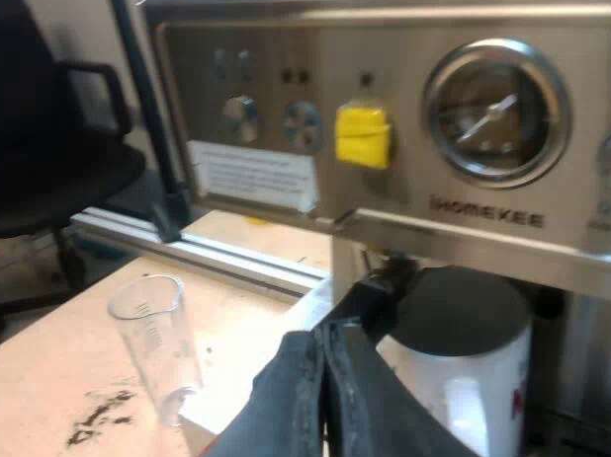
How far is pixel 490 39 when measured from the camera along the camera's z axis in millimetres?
179

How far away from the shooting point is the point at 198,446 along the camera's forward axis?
421 mm

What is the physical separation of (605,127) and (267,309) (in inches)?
17.95

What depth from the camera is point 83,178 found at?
152.0cm

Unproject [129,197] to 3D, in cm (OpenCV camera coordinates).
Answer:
(-50.5, -8.8, 174.4)

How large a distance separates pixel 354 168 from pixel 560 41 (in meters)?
0.09

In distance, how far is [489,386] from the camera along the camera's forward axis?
0.958ft

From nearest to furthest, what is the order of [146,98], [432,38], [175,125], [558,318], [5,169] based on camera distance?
1. [432,38]
2. [175,125]
3. [558,318]
4. [146,98]
5. [5,169]

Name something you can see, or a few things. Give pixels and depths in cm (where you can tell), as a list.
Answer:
- black office chair [47, 166]: 161.4 cm
- espresso machine [384, 47]: 20.0 cm
- empty measuring glass [151, 334]
- white mug [478, 383]: 28.9 cm

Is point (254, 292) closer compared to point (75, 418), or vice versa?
point (75, 418)

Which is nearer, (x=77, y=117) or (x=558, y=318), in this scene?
(x=558, y=318)

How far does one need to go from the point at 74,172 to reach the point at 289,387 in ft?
5.21

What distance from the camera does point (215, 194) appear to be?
286 millimetres

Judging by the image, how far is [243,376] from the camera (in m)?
0.45

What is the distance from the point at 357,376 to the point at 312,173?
0.16 meters

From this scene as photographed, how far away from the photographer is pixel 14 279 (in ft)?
5.99

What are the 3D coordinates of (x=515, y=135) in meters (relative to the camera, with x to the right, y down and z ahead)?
(0.065, -0.029, 0.189)

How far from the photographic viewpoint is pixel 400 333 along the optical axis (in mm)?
309
